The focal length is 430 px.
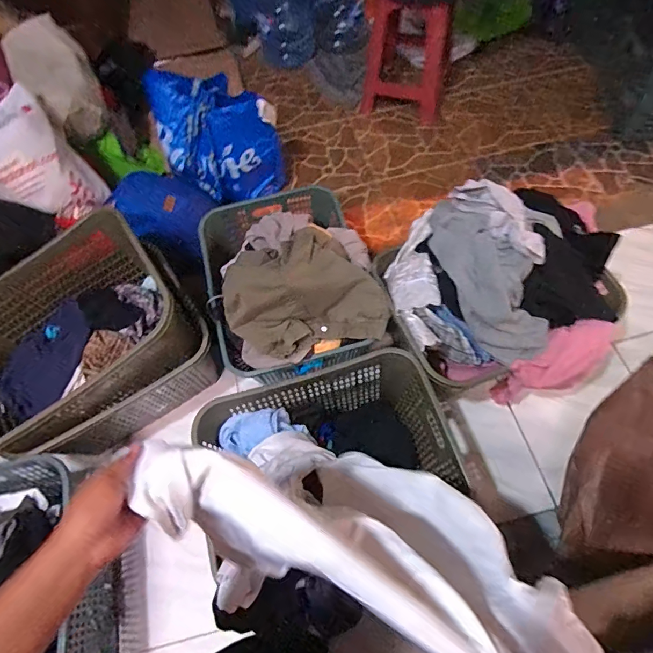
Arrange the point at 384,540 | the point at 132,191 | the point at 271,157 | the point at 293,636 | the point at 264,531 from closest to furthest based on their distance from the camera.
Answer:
the point at 264,531 → the point at 384,540 → the point at 293,636 → the point at 132,191 → the point at 271,157

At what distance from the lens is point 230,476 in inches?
18.32

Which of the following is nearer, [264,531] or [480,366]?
[264,531]

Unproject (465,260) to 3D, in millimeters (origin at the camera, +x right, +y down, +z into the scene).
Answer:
(309, -148, 956)

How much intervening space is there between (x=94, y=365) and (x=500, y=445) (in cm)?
114.2

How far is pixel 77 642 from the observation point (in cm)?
91.6

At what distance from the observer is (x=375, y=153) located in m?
1.758

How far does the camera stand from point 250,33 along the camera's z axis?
1.986 m

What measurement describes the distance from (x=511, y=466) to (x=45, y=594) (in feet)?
3.803

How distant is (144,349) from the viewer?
37.79 inches

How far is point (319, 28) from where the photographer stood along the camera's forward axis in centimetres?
199.8

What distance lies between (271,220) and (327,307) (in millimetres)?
276

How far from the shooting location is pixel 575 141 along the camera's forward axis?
1778 millimetres

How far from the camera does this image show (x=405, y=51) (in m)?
1.895

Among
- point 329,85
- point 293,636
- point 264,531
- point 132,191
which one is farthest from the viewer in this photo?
point 329,85

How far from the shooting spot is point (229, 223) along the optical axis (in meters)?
1.326

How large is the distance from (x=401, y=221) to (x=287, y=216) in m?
0.600

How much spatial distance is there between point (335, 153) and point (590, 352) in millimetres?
1230

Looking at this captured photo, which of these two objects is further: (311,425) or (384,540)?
(311,425)

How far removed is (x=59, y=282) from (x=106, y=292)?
0.389 ft

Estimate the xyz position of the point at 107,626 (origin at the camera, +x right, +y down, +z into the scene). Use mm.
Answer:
(-525, 720, 1029)

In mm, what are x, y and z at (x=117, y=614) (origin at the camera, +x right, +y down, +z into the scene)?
(-547, 756, 1124)

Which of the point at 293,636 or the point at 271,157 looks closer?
the point at 293,636
